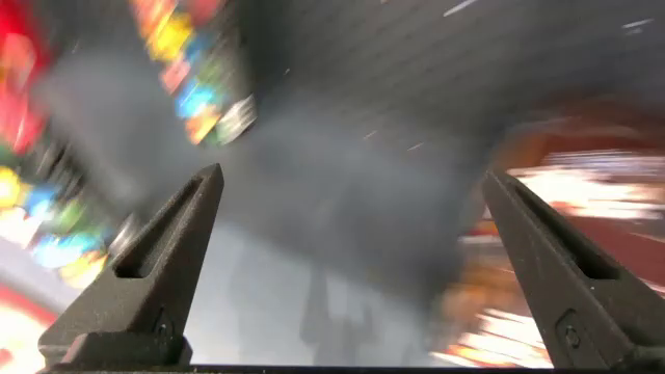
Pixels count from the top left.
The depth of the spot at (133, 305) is 2.6 inches.
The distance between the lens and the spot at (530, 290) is 3.6 inches.
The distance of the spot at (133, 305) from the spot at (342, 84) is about 11.3 inches.
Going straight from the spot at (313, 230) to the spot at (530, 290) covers 10.0 inches.
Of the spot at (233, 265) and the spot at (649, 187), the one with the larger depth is the spot at (233, 265).
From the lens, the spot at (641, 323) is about 2.5 inches away.
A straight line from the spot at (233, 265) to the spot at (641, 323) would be 11.4 inches long.
